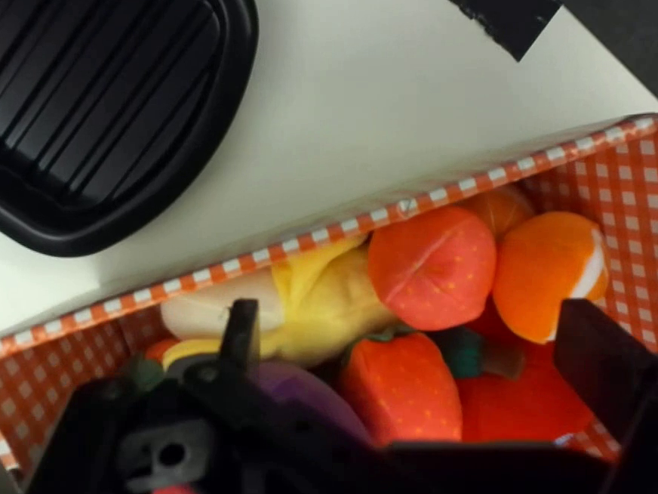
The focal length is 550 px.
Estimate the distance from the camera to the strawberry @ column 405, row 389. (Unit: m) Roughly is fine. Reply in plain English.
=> Around 0.25 m.
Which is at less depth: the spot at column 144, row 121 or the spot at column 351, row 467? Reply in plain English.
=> Pretty sure it's the spot at column 351, row 467.
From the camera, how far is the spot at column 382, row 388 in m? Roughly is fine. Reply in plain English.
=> The camera is 0.25 m from the spot at column 382, row 388.
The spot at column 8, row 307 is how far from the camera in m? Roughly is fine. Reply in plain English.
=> Estimated at 0.28 m.
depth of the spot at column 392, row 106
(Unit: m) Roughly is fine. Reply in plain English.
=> Maybe 0.28 m.
